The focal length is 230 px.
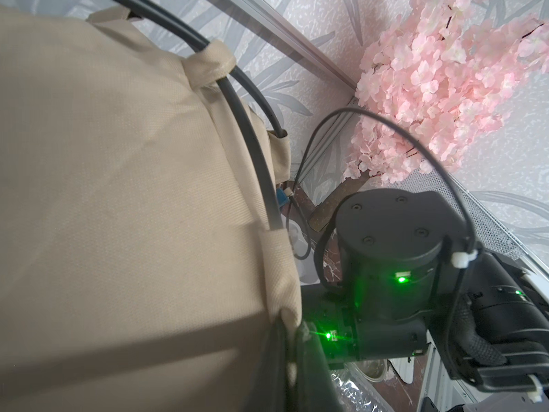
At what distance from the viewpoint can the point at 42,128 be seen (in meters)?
0.082

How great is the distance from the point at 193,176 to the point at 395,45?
0.509 meters

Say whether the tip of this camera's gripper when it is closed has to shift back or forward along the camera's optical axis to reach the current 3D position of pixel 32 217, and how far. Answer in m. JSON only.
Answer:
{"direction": "back", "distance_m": 0.021}

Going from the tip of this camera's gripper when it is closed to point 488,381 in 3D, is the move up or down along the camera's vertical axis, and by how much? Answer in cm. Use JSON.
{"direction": "down", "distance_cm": 4.8}

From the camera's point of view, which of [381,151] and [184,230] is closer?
[184,230]

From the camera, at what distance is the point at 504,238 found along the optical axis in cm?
56.7

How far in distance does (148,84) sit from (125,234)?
64mm

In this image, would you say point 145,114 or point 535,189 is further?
point 535,189

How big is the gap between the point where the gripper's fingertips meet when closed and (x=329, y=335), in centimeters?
7.7

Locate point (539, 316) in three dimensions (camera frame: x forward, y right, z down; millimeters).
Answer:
(136, 171, 66)

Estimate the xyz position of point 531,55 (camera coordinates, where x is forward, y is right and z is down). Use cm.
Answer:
(34.7, 42.3, -23.3)

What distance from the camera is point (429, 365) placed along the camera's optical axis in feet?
2.121

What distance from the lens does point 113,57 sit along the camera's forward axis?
0.343 ft

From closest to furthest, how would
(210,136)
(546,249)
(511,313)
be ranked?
(210,136)
(511,313)
(546,249)

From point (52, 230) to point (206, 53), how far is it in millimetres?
93

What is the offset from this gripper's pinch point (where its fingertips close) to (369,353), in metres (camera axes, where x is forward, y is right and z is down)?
(0.059, 0.058, 0.045)

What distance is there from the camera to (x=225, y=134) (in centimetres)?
11.0

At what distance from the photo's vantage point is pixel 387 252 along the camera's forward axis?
0.393 feet

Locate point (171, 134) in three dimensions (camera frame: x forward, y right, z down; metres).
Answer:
(0.098, -0.042, -0.028)

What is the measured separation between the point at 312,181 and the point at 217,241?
2.967 ft

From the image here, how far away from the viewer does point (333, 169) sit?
0.906 metres

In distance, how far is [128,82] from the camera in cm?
10.1

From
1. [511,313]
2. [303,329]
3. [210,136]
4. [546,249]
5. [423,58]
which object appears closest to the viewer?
[303,329]

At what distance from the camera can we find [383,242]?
0.124 metres

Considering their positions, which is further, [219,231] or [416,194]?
[416,194]

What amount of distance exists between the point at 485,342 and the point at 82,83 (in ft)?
0.800

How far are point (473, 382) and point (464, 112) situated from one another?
1.508ft
